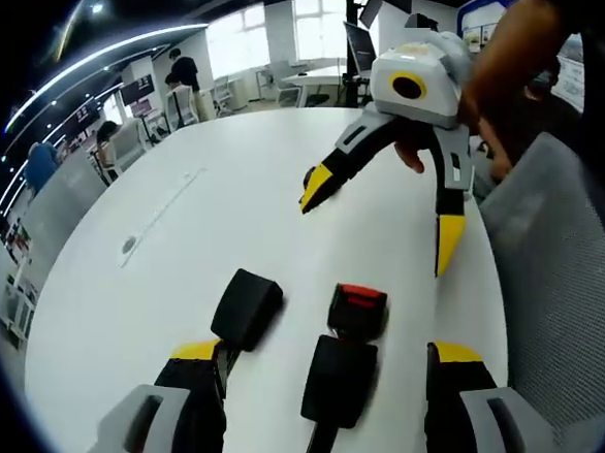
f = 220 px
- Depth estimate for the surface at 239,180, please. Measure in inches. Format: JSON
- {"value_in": 16.3}
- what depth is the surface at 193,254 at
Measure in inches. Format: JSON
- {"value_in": 11.5}
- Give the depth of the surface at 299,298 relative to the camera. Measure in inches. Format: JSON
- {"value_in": 8.7}
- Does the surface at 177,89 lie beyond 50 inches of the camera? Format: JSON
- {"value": true}
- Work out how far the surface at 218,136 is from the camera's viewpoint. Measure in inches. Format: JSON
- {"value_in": 26.2}
